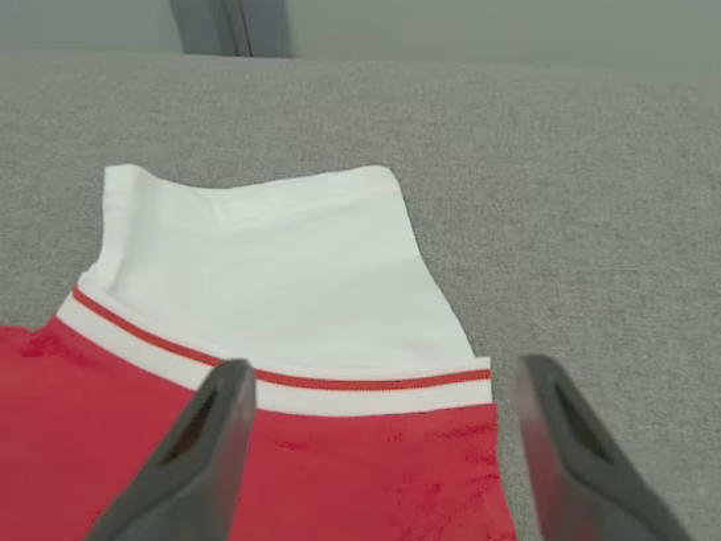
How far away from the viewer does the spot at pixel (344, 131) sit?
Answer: Roughly 12.7 inches from the viewpoint.
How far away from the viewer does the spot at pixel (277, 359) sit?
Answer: Roughly 9.5 inches from the viewpoint.
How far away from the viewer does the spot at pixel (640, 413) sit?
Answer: Roughly 9.3 inches from the viewpoint.
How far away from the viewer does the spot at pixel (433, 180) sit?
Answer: Roughly 11.8 inches from the viewpoint.
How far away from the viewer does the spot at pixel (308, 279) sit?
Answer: Roughly 10.4 inches from the viewpoint.
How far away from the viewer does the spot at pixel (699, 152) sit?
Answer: Roughly 12.3 inches from the viewpoint.
